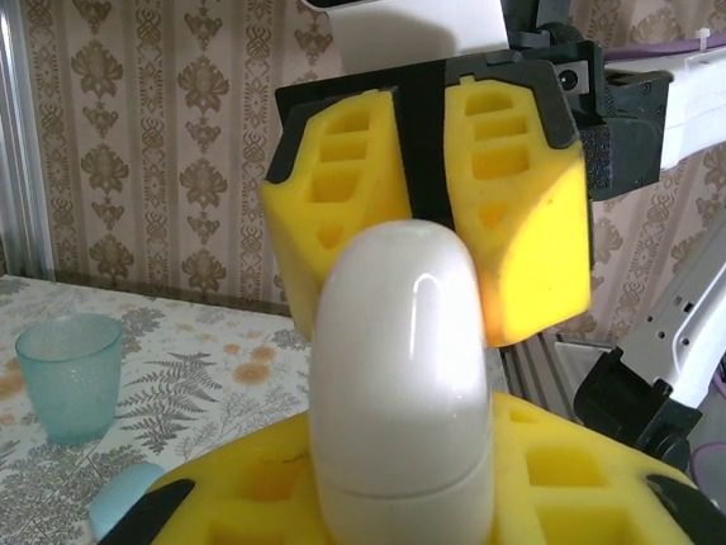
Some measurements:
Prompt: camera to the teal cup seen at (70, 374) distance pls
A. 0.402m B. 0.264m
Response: A

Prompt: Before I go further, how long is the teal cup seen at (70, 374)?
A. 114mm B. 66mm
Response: A

